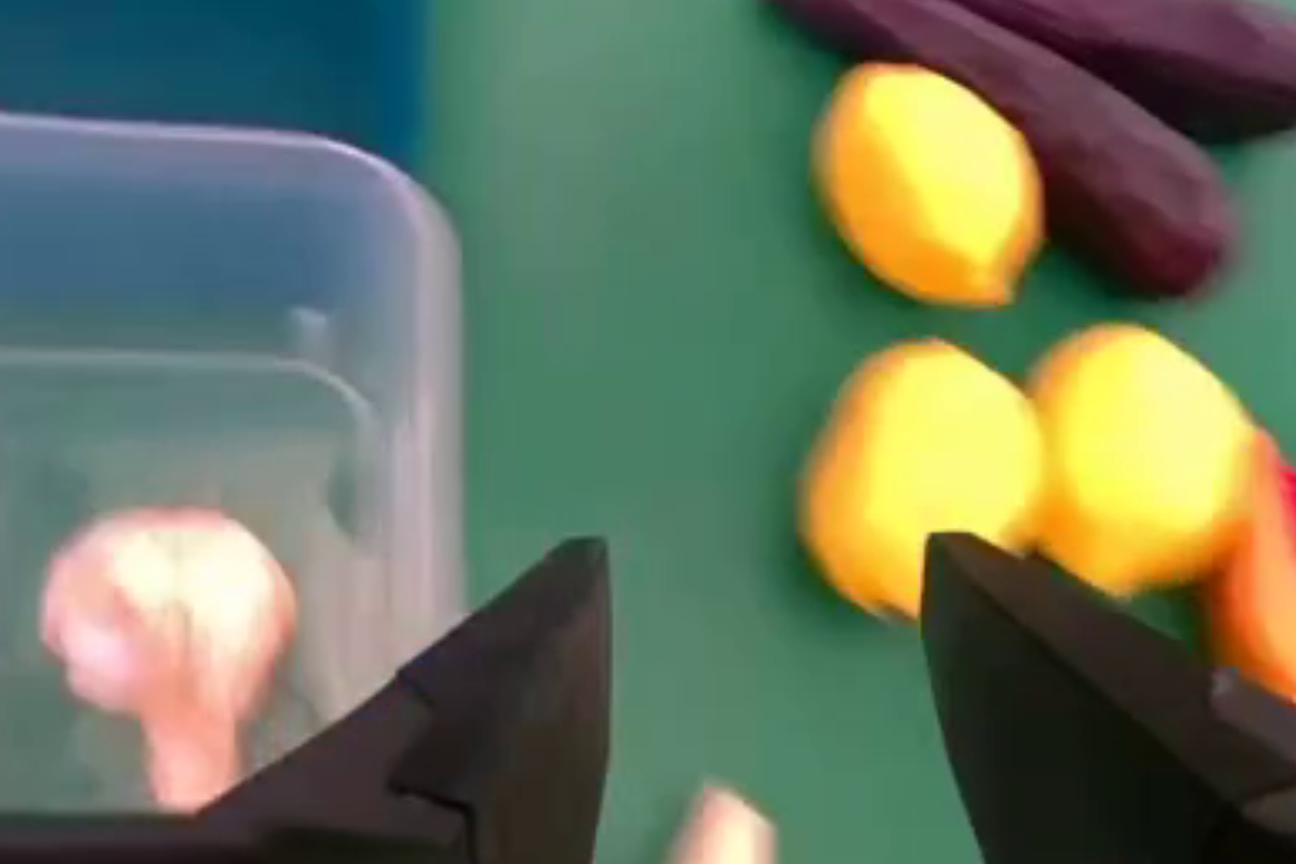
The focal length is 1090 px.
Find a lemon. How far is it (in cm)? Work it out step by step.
Position in the image: (922, 159)
Opposite edges: (881, 280), (973, 94)
Span in the image = sqrt((973 - 881)^2 + (280 - 94)^2) = 208 px
Physical span ≈ 5.8 cm
Distance = focal length * physical span / span in the image = 1090 * 5.8 / 208 = 30.4 cm
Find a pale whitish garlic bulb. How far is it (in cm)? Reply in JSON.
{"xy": [169, 611], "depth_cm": 20.6}
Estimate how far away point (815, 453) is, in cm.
30.0
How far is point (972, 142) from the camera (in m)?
0.30
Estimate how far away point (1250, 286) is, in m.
0.36
